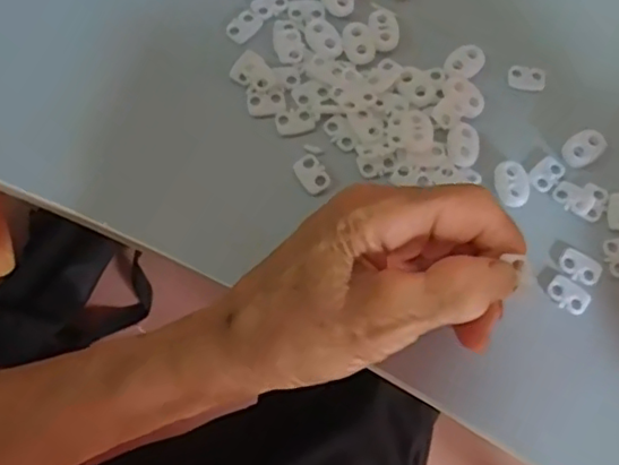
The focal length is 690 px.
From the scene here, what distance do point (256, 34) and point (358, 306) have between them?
165mm

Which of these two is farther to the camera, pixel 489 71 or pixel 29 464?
pixel 489 71

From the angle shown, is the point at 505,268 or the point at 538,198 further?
the point at 538,198

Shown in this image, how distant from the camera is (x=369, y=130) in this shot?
0.321m

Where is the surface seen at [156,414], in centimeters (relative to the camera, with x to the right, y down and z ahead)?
(-5.8, 7.0, 26.3)

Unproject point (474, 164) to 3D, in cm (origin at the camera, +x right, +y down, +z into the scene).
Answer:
(7.7, -3.1, 31.9)

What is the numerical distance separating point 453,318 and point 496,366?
0.076m

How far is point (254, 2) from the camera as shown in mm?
339

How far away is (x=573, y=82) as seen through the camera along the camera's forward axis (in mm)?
340

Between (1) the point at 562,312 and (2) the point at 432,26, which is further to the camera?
(2) the point at 432,26

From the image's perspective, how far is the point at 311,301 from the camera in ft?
0.772

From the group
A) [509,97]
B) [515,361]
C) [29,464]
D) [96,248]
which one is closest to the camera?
[29,464]

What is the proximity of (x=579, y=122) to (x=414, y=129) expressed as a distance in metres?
0.085

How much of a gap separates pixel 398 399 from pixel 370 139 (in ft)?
0.607

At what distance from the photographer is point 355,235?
24.1 centimetres

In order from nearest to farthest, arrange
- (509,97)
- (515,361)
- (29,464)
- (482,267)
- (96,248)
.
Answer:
1. (482,267)
2. (29,464)
3. (515,361)
4. (509,97)
5. (96,248)

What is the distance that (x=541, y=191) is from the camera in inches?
12.51

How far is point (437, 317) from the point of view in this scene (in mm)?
232

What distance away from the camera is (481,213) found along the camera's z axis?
0.249m

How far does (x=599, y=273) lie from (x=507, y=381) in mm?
64

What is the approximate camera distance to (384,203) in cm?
24.2

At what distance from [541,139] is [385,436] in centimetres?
20.3

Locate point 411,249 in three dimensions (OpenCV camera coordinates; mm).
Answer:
(38, 6, 253)
